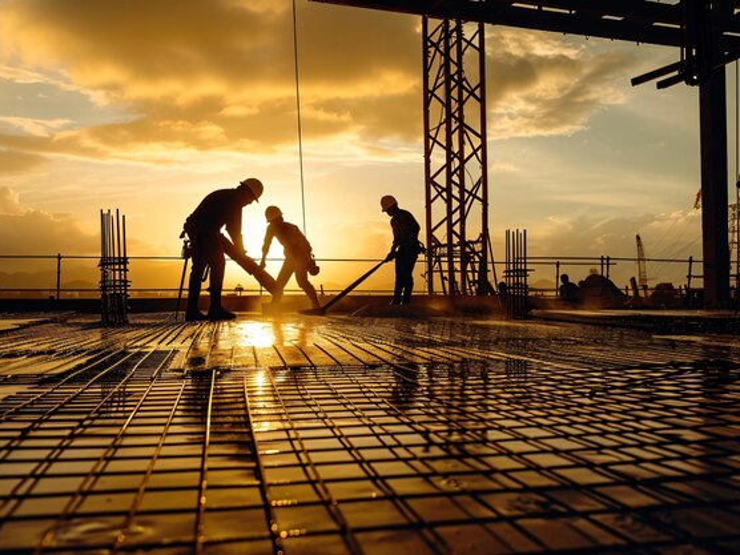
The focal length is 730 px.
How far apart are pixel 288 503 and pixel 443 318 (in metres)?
8.99

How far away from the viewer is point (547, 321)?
965cm

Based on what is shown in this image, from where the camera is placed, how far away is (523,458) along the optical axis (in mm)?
1954

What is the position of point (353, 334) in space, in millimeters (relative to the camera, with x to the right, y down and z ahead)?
(-153, 524, 6711)

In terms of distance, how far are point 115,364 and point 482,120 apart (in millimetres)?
20425

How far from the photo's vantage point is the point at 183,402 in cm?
295

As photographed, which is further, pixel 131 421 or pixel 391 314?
pixel 391 314

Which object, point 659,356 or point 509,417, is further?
point 659,356

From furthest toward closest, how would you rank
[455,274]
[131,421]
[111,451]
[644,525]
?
[455,274] → [131,421] → [111,451] → [644,525]

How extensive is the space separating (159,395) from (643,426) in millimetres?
1952

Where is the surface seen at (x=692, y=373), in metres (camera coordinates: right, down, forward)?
(1.68, 0.50, 3.82)

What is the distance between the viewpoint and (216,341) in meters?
5.90

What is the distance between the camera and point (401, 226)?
11.6 m

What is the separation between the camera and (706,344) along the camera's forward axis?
5.77 meters

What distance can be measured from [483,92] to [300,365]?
20612mm

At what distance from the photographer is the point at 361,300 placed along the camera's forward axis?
1577 centimetres

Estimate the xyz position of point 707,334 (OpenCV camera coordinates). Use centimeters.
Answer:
(323, 55, 703)

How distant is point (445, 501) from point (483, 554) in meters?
0.32

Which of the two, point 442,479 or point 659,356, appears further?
point 659,356

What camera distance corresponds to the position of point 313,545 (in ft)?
4.31

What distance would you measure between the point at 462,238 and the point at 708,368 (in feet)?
65.7

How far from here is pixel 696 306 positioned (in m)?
16.7

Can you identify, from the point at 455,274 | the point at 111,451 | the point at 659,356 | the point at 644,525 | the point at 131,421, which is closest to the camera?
the point at 644,525
